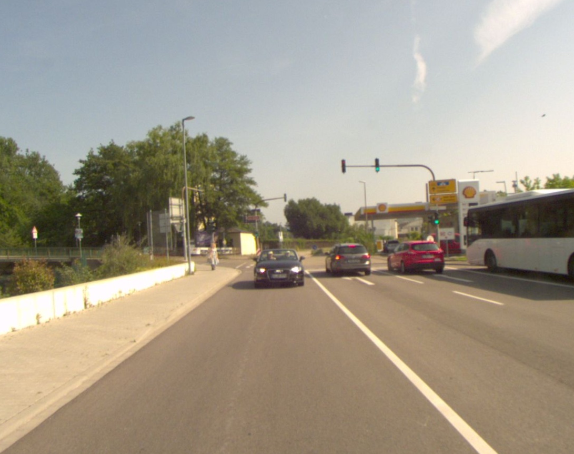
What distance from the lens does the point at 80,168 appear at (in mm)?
63488

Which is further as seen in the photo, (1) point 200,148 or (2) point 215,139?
(2) point 215,139

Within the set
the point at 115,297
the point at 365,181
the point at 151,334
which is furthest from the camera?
the point at 365,181

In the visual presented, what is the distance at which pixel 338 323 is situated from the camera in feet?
31.7

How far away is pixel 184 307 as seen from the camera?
39.4 ft

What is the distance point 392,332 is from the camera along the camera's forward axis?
28.0 ft

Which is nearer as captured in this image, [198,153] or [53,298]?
[53,298]

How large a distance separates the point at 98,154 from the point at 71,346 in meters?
64.4

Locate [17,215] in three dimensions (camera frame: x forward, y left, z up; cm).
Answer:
(7441, 4244, 179)

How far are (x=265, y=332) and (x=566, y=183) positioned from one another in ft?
127

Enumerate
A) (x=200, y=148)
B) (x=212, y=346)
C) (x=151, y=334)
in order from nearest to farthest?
1. (x=212, y=346)
2. (x=151, y=334)
3. (x=200, y=148)

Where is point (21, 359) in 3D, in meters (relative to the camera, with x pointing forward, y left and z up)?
(7.03, 4.01, -1.99)

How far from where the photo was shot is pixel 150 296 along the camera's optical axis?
15258 mm

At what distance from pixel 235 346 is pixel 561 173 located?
135ft

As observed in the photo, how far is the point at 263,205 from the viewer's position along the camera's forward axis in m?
62.6

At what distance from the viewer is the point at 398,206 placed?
54935 mm

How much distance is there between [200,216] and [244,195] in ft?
27.2

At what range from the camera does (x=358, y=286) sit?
56.6 feet

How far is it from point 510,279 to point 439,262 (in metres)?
2.73

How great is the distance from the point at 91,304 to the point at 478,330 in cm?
909

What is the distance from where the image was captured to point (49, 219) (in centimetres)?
6041

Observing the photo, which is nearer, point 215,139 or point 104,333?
point 104,333

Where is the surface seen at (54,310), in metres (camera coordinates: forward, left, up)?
(10.05, 4.99, -1.79)
